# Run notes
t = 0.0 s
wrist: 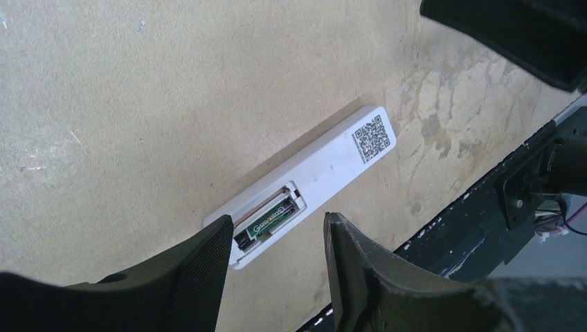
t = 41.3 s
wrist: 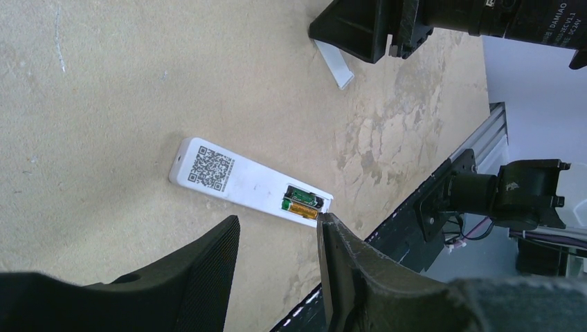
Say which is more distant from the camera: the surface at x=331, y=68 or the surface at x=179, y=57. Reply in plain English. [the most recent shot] The surface at x=331, y=68, I'd say.
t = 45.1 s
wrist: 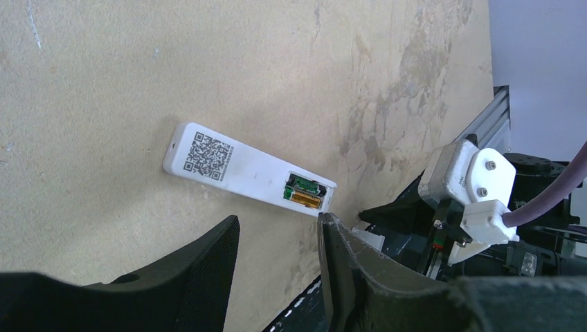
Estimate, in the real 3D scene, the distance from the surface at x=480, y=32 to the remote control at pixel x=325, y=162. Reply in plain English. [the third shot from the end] Looks like 110 millimeters.
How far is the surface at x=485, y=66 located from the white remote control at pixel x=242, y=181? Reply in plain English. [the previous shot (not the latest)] Around 621 millimeters.
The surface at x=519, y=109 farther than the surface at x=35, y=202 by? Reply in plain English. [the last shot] I'd say 465 millimeters.
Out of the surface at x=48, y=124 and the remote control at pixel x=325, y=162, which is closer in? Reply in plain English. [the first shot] The surface at x=48, y=124 is closer to the camera.
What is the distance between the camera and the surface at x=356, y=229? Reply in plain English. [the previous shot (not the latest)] It's about 350 millimeters away.
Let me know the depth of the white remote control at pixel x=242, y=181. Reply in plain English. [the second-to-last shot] Roughly 226 millimeters from the viewpoint.
